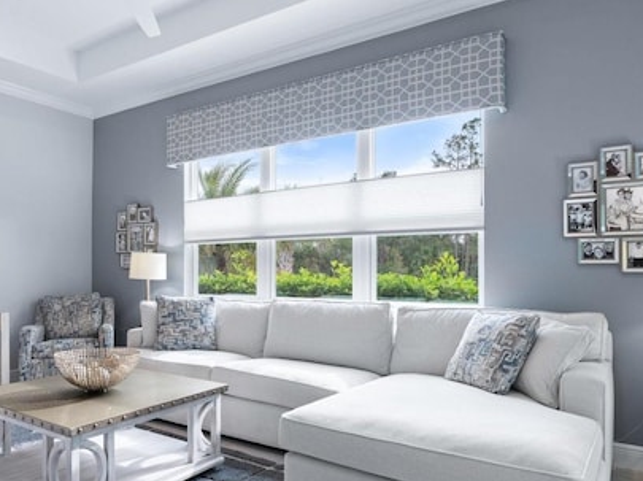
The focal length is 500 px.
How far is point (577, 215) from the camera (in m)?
2.867
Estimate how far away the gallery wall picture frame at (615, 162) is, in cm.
276.8
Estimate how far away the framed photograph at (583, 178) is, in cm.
286.9
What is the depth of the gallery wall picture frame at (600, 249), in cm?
282.0
